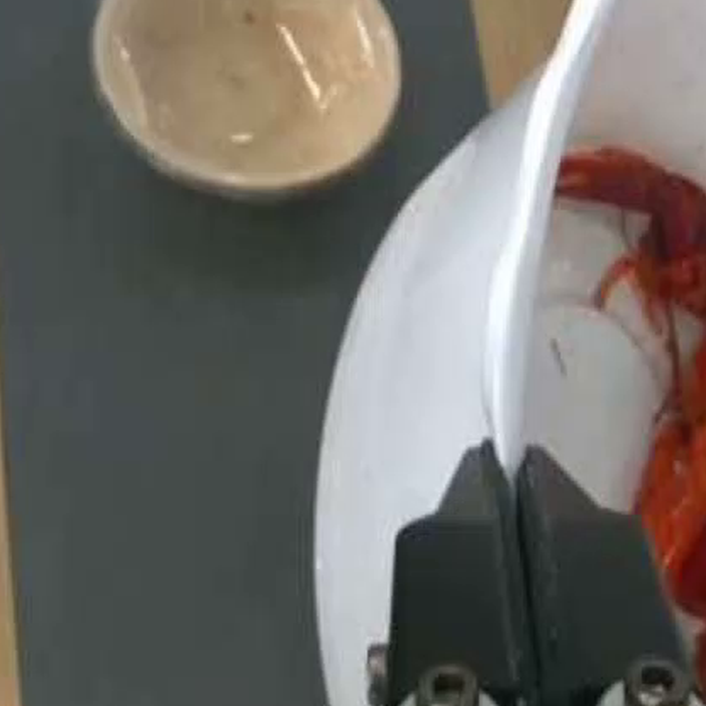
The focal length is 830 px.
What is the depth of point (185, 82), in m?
0.577
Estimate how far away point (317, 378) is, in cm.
60.8
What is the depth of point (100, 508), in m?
0.526
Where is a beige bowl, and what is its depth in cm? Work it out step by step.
Location: (244, 44)
Edges: (104, 96), (389, 25)
Span in pixels = √((389 − 104)² + (96 − 25)²) = 294 px
True span ≈ 21.1 cm
Depth = focal length × true span ÷ span in pixels = 830 × 21.1 ÷ 294 = 59.6 cm
